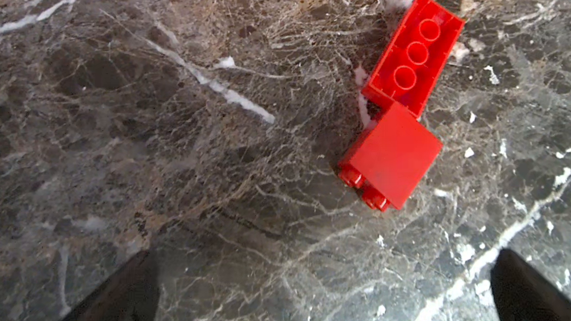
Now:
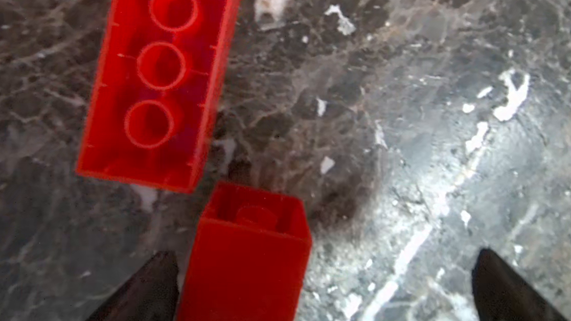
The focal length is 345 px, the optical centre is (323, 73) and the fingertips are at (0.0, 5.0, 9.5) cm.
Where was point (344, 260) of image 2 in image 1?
[468, 218]
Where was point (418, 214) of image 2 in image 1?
[519, 210]
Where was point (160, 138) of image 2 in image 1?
[408, 86]
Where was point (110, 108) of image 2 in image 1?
[390, 62]
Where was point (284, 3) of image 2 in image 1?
[463, 55]
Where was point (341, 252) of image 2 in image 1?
[467, 211]
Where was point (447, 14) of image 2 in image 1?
[553, 95]
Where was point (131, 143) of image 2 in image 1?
[394, 83]
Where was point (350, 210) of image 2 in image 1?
[478, 187]
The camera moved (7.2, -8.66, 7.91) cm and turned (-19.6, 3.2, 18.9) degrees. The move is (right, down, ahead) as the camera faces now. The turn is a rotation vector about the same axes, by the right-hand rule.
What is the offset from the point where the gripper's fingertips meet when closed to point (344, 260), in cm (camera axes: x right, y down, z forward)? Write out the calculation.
Match in image 1: (468, 218)
Lens distortion: small
Corrected for the turn = (468, 218) rotated by (19.6, -3.2, -18.9) degrees = (456, 46)
Disparity in y = 46 − 260 = -214 px
Pixels from centre = 46 − 73 = -27 px
Depth = (focal length × move down − pixels from centre × move ahead) ÷ disparity = (345 × (-8.66) − (-27) × 7.91) ÷ (-214) = (-2987.7 − (-213.57)) ÷ (-214) = -2774.13 ÷ (-214) = 13.0 cm
Right of the camera ≈ 0.8 cm
Down from the camera ≈ 6.6 cm
Offset = (right, down, depth) − fingertips = (0.8, 6.6, 13.0) − (0.0, 5.0, 9.5) = (0.8, 1.6, 3.5) cm
Would closing now pinch that exact spot? no
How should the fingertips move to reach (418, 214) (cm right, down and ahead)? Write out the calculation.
Match in image 1: (519, 210)
Lens distortion: small
Corrected for the turn = (519, 210) rotated by (19.6, -3.2, -18.9) degrees = (500, 24)
Disparity in y = 24 − 214 = -190 px
Pixels from centre = 24 − 73 = -49 px
Depth = (focal length × move down − pixels from centre × move ahead) ÷ disparity = (345 × (-8.66) − (-49) × 7.91) ÷ (-190) = (-2987.7 − (-387.59)) ÷ (-190) = -2600.11 ÷ (-190) = 13.7 cm
Right of the camera ≈ 3.8 cm
Down from the camera ≈ 5.3 cm
Offset = (right, down, depth) − fingertips = (3.8, 5.3, 13.7) − (0.0, 5.0, 9.5) = (3.8, 0.3, 4.2) cm
Would closing now pinch that exact spot? no
